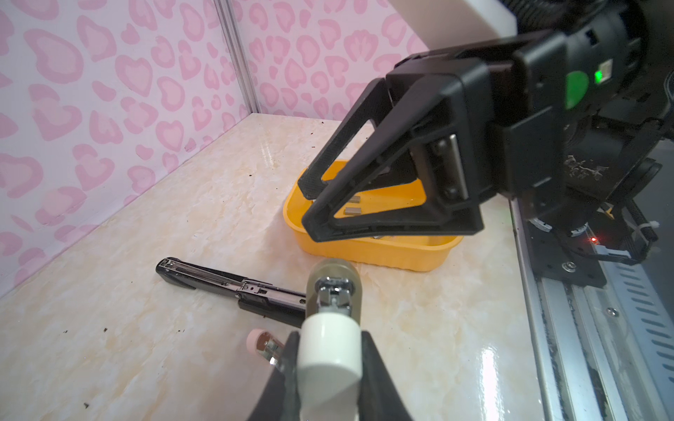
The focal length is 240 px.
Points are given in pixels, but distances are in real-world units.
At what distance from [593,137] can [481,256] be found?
170 mm

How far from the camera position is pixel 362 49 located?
604 millimetres

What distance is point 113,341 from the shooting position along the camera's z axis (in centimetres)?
30.0

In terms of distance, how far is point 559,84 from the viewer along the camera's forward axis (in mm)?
76

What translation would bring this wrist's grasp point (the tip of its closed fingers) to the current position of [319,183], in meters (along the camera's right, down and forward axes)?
(-0.005, -0.068, 0.066)

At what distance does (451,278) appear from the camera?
314mm

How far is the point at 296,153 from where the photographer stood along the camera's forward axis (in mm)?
575

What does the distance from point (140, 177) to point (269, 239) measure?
388 millimetres

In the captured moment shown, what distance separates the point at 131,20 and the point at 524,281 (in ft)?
2.664

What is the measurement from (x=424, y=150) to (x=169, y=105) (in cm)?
67.8

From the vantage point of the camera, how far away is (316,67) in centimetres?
67.2

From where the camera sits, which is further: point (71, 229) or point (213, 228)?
point (71, 229)

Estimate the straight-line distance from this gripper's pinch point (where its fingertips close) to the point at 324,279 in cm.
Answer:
2.4

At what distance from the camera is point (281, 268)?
351mm

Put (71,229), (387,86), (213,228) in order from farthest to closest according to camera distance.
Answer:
(71,229) → (213,228) → (387,86)

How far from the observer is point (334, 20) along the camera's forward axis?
585 millimetres

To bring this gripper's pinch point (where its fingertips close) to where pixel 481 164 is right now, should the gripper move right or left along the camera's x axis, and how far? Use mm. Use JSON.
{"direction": "right", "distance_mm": 63}

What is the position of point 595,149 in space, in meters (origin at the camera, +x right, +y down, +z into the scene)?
(0.284, -0.060, 0.249)

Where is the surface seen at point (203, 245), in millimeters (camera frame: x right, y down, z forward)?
(-210, 56, 397)

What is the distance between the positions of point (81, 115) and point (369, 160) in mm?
603

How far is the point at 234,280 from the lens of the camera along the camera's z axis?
31.4cm

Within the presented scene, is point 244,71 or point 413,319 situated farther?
point 244,71

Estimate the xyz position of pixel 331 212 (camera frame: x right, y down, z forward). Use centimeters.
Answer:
(0.1, 0.1, 11.6)

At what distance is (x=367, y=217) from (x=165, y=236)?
0.435m

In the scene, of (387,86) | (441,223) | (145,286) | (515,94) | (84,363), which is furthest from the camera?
(145,286)

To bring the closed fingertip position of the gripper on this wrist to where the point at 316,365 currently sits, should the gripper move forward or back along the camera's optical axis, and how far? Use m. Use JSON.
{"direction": "back", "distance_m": 0.025}

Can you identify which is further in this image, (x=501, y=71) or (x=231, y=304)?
(x=231, y=304)
